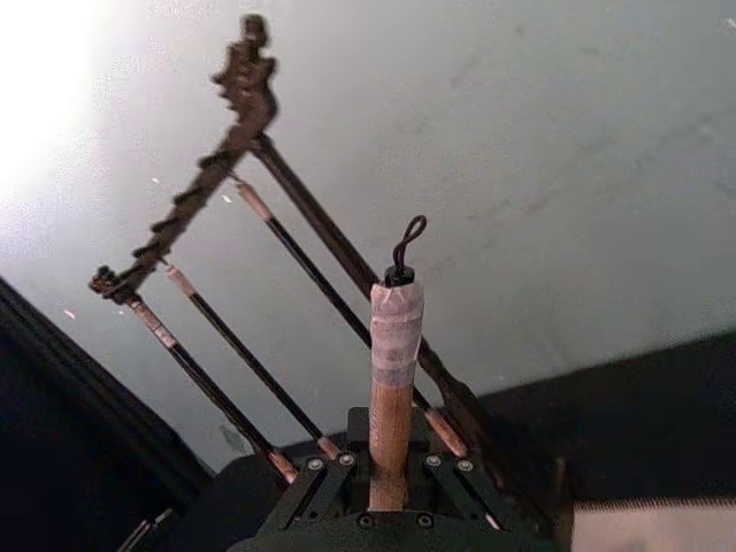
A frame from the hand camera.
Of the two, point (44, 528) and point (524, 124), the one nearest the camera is point (524, 124).
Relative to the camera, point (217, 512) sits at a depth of 30.3 in.
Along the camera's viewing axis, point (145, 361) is 35.0 in out.
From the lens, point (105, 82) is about 20.6 in away.
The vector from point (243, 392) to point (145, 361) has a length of 9.8 in.
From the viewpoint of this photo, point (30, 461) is 34.4 in away.
